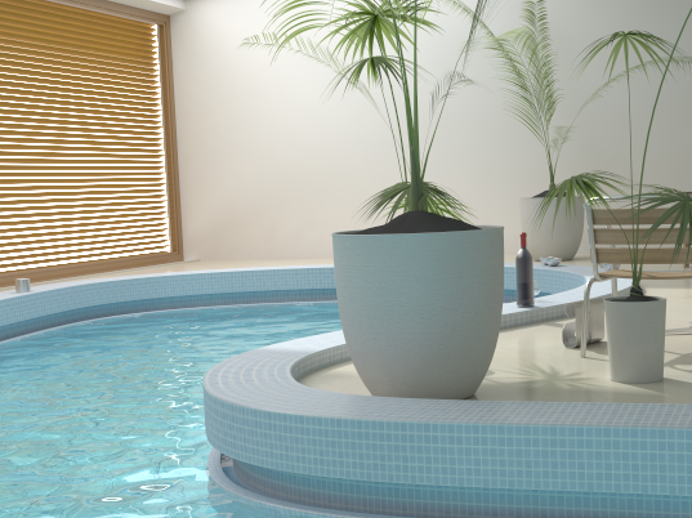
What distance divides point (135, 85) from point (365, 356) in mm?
10260

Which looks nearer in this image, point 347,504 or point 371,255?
point 347,504

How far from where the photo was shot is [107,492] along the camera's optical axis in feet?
13.8

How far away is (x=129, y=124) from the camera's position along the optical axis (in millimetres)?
13658

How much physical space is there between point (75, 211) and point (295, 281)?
3088 mm

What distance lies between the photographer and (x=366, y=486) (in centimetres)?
377

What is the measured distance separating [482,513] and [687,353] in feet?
6.36

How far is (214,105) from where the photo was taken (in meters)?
14.0

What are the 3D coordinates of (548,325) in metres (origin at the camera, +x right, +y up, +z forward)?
(1.14, -0.37, 6.40)

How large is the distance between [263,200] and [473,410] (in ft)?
33.8

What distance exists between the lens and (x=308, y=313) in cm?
998

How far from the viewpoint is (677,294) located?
25.4 feet

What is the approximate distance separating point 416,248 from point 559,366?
1.24 metres

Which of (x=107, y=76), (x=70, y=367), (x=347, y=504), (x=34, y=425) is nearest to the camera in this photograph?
(x=347, y=504)

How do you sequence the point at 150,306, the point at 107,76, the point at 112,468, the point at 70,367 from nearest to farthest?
the point at 112,468
the point at 70,367
the point at 150,306
the point at 107,76

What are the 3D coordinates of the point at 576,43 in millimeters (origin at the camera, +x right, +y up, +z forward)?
(2486, 2323, 12279)

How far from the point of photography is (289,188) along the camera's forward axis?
13692mm

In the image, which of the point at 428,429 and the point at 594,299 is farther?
the point at 594,299

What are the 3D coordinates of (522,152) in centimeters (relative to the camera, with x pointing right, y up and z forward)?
(195, 117, 1259)

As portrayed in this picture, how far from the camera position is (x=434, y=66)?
12.9 metres

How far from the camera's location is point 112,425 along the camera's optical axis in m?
5.44

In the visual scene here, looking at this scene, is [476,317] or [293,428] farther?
[476,317]

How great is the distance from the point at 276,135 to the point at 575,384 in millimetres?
9566
